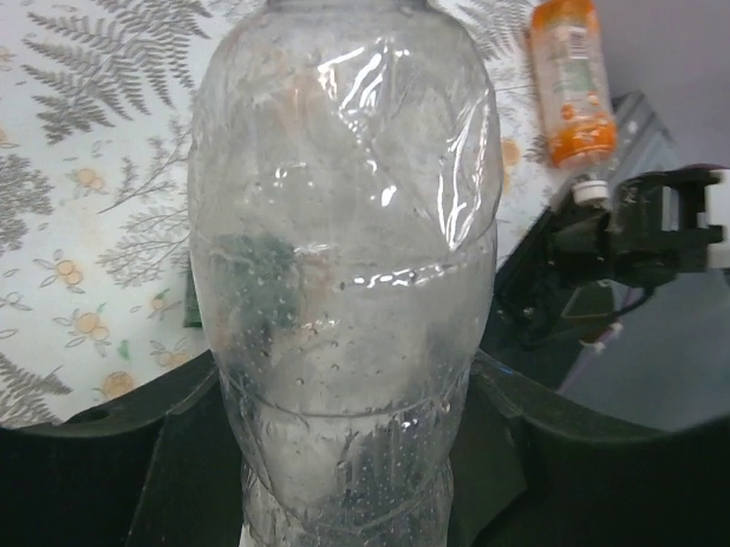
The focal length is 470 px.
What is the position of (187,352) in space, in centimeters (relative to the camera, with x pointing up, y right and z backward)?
(-5.2, -11.8, -30.3)

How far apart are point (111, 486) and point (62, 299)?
0.268m

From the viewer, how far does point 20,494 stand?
41mm

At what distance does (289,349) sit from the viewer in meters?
0.092

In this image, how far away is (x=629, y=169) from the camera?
575 mm

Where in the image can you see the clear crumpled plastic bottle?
(345,284)

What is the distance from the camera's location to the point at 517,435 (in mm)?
75

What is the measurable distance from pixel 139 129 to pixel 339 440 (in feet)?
0.973

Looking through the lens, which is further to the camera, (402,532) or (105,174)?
(105,174)

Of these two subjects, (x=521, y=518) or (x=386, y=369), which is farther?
(x=386, y=369)

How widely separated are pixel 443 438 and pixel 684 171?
1.190 feet

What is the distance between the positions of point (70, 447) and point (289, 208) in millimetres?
54

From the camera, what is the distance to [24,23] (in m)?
0.290

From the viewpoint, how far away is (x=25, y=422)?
0.257m

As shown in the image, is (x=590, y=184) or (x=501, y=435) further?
(x=590, y=184)

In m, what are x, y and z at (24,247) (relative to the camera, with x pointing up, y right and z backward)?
(0.016, -0.205, -0.270)

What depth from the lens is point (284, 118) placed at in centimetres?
8.6

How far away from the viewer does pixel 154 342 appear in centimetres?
29.5
